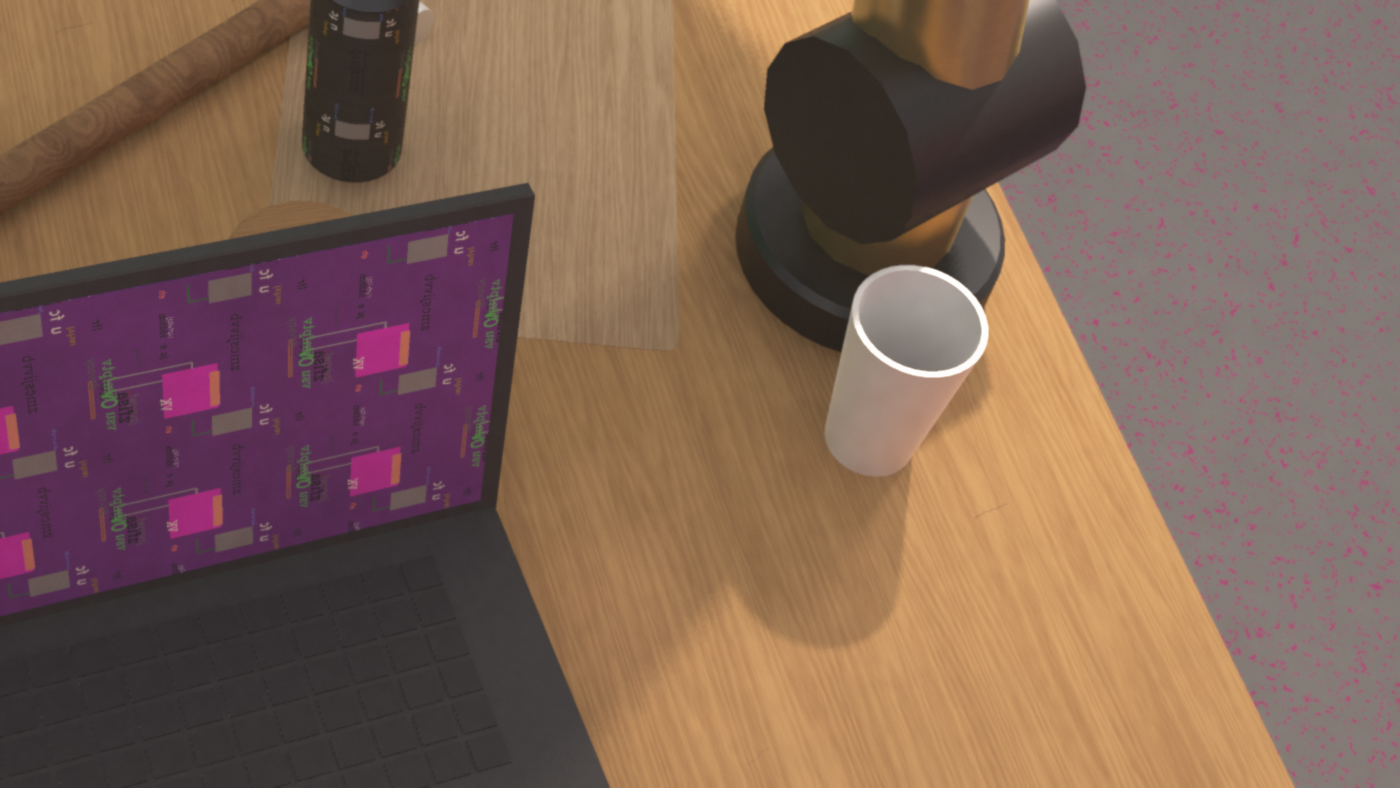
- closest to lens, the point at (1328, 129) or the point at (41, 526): the point at (41, 526)
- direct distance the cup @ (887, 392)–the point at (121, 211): 0.404 metres
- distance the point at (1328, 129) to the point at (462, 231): 1.704 metres
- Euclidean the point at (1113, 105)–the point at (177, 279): 1.659 metres
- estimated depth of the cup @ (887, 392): 1.071 metres
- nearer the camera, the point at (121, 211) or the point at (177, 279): the point at (177, 279)
